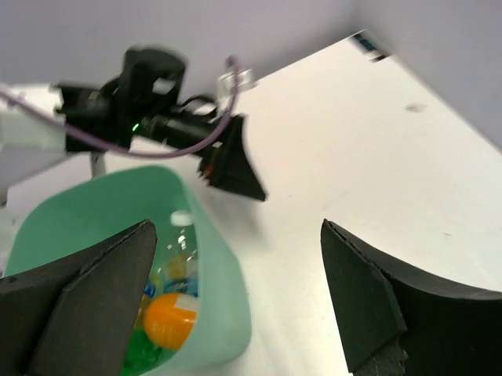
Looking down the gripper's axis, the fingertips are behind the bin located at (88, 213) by 14.5 centimeters.
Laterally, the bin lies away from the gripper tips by 20.5 centimeters to the left.
